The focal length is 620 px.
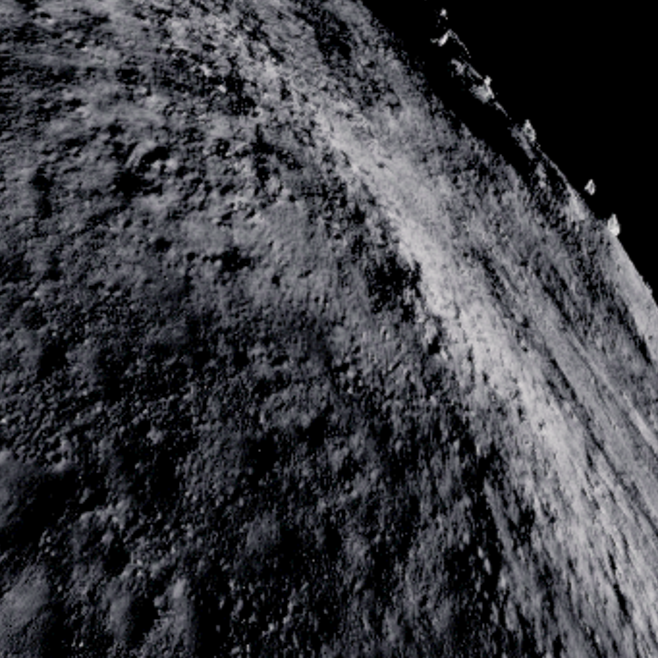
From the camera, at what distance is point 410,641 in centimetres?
1101

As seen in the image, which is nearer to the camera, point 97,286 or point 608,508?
point 97,286

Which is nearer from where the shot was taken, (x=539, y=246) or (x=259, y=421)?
(x=259, y=421)

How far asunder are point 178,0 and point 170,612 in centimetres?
2526

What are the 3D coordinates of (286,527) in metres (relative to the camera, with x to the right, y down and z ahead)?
(-0.75, 3.47, 10.77)

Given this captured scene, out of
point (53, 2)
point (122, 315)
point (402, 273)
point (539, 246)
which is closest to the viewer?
point (122, 315)

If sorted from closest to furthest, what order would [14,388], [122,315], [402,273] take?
[14,388] < [122,315] < [402,273]

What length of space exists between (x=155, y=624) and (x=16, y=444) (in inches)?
121

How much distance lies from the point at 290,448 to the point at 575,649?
8.64 m

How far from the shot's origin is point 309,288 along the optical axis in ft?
56.3

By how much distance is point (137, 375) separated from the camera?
10675mm

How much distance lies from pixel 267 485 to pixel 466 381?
12048mm

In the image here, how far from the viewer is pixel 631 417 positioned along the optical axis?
51512 mm

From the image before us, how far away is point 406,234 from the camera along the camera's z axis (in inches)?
1211

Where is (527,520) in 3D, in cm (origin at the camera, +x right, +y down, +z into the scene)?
(555, 534, 1756)

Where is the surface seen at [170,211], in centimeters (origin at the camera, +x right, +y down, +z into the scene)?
(-379, -281, 1460)

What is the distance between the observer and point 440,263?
1305 inches

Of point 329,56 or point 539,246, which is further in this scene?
point 539,246

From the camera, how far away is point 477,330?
94.2 feet

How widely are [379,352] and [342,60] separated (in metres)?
44.8

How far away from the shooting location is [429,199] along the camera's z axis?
45.2m

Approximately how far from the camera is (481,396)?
21.8m

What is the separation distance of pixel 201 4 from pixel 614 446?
33930 mm
